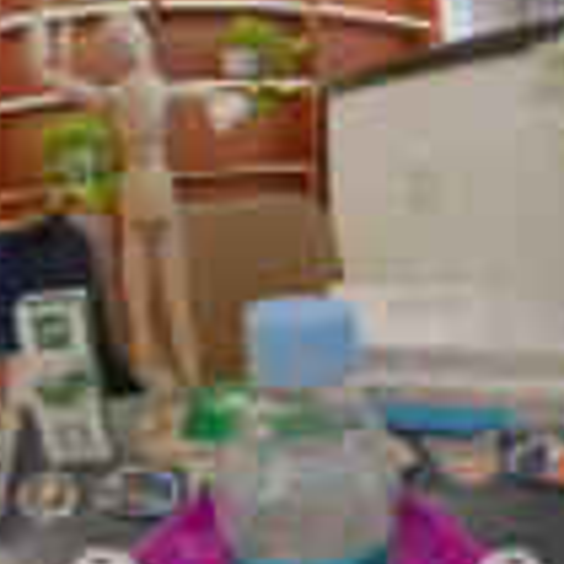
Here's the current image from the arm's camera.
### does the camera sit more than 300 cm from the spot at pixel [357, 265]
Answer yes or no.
No

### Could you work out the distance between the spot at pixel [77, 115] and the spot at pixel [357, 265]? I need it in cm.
170.3 cm

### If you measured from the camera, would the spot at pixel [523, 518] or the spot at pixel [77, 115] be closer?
The spot at pixel [523, 518]

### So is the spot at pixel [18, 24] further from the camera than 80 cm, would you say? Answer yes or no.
Yes

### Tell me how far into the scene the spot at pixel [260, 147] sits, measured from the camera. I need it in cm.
236.8 cm

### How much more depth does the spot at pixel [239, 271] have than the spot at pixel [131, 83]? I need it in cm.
66.6 cm

